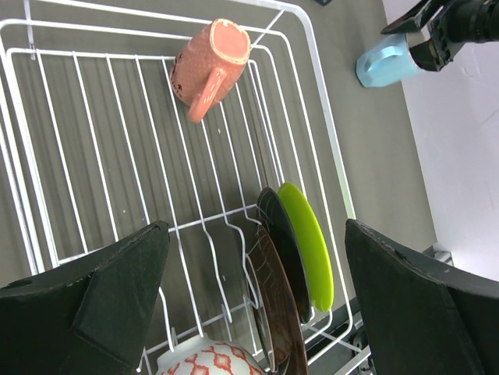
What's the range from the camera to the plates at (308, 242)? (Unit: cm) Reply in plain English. Roughly 29.4 cm.
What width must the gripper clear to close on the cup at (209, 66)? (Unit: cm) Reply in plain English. The cup at (209, 66): about 6.1 cm.
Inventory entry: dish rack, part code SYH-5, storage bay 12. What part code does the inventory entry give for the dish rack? The part code given for the dish rack is SYH-5.
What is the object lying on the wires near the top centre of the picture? It is a pinkish-orange mug with a handle.
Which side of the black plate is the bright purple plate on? The right, but it's lime green, not purple.
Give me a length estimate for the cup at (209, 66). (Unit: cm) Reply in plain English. Somewhere around 10.2 cm.
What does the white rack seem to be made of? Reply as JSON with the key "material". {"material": "coated metal wire"}
